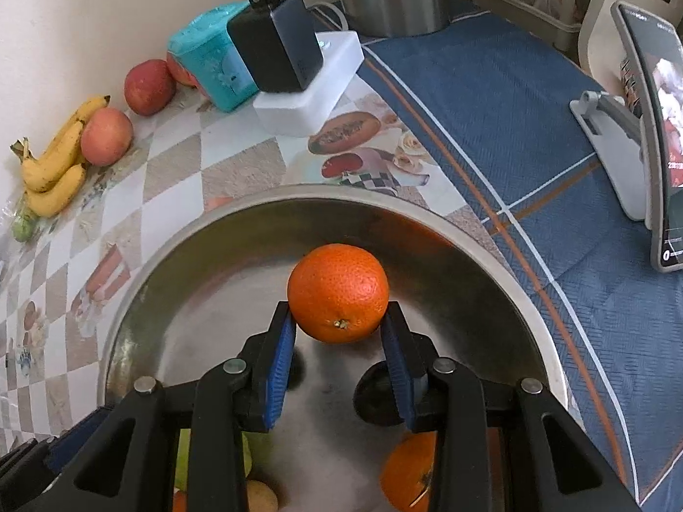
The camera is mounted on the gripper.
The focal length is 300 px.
Which is safer from a crop that removes the bottom part of the photo, the orange at column 338, row 292 or the black charger?
=> the black charger
Is the sign of range_to(the orange at column 338, row 292) minus range_to(the black charger) negative or positive?
=> negative
